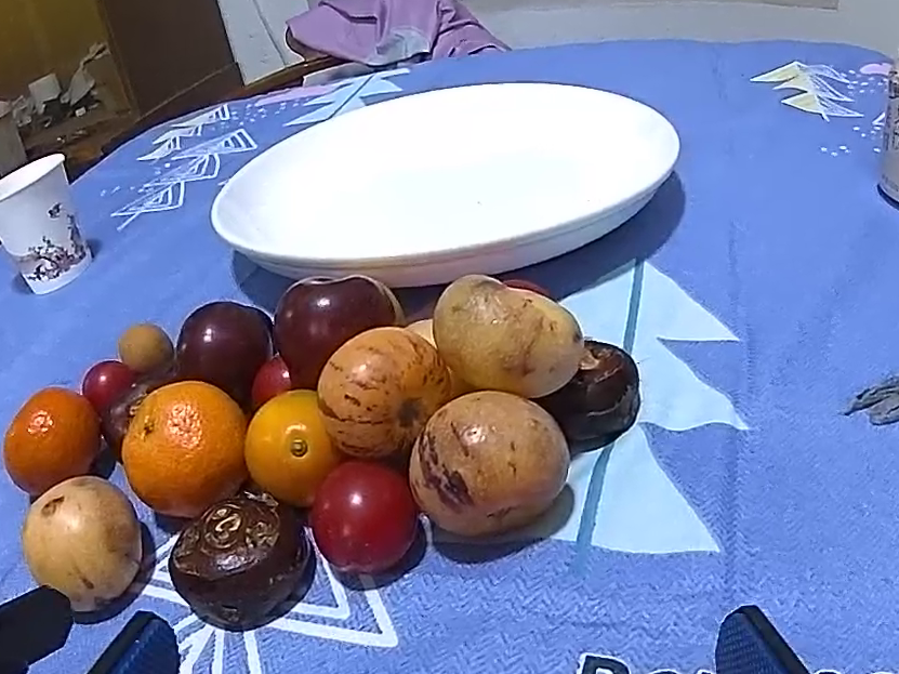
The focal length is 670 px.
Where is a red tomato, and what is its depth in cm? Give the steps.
Location: (366, 512)
Edges: (356, 572), (372, 463)
Apparent span = sqrt((372 - 356)**2 + (572 - 463)**2) = 110 px
Real span ~ 3.1 cm
Depth = focal length * real span / apparent span = 670 * 3.1 / 110 = 18.9 cm
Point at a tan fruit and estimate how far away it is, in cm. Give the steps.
Location: (383, 385)
Edges: (335, 444), (422, 339)
Apparent span = sqrt((422 - 335)**2 + (444 - 339)**2) = 136 px
Real span ~ 3.8 cm
Depth = focal length * real span / apparent span = 670 * 3.8 / 136 = 18.7 cm
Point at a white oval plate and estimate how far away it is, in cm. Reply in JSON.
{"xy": [474, 180], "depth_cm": 37.4}
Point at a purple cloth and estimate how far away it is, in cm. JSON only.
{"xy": [407, 24], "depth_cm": 104.3}
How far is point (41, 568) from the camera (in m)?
0.18
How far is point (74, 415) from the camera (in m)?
0.23
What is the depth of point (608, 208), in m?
0.26
